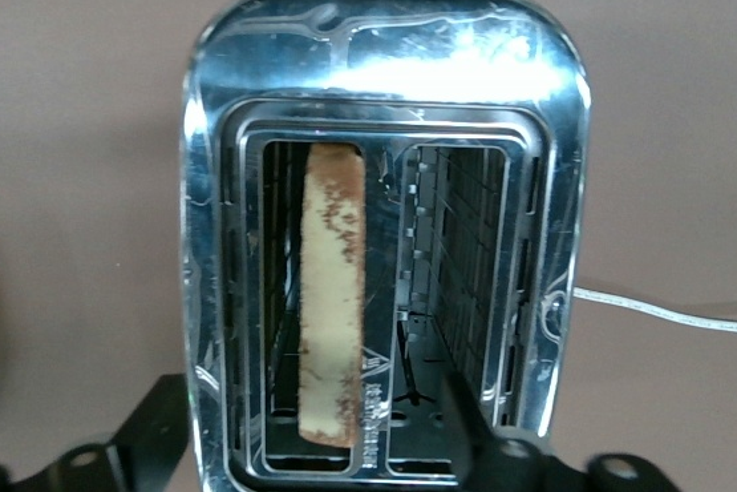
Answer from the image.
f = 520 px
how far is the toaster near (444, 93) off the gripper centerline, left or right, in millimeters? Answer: 44 millimeters right, approximately.
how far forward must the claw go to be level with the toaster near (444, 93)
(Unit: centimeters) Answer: Roughly 2.5 centimeters.
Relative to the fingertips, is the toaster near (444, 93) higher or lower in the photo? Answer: In the photo, the toaster near (444, 93) appears higher than the fingertips.
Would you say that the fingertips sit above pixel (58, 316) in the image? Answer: No.
